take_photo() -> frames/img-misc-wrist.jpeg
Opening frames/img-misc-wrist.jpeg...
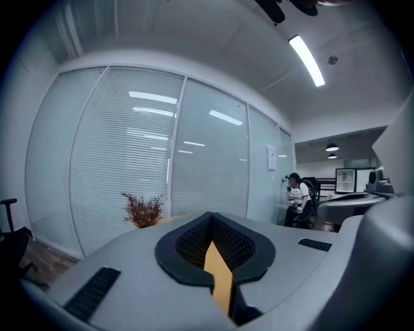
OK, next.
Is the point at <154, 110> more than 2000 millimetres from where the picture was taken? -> nope
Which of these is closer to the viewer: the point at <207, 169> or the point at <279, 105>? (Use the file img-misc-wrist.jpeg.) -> the point at <207, 169>
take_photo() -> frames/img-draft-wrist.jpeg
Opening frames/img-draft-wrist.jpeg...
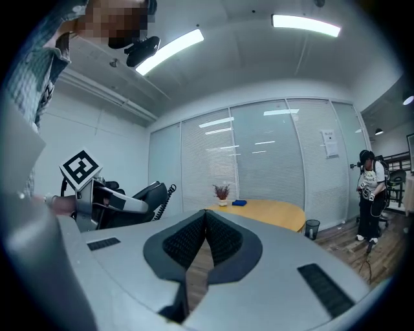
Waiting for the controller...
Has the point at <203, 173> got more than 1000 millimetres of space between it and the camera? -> yep
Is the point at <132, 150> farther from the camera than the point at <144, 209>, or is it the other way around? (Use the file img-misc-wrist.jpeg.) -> the point at <132, 150>
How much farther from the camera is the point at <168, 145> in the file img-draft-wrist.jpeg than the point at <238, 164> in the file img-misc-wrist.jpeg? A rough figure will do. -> 822 millimetres
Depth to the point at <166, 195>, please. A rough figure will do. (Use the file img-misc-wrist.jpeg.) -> 839 millimetres
